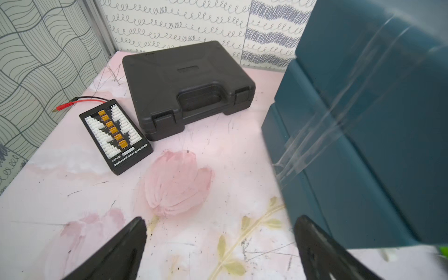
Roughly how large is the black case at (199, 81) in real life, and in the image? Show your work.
True size ≈ 22.0 cm
Edges: (132, 100), (242, 70)
Apparent size = √((242 - 132)² + (100 - 70)²) = 114 px
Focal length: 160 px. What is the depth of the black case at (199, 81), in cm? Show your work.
Distance from the camera = focal length × true size / apparent size = 160 × 22.0 / 114 = 30.9 cm
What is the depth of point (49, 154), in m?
0.27
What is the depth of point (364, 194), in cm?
12.2
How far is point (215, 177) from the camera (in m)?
0.27
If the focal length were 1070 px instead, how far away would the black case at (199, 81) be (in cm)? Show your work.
Distance from the camera = focal length × true size / apparent size = 1070 × 22.0 / 114 = 206.5 cm
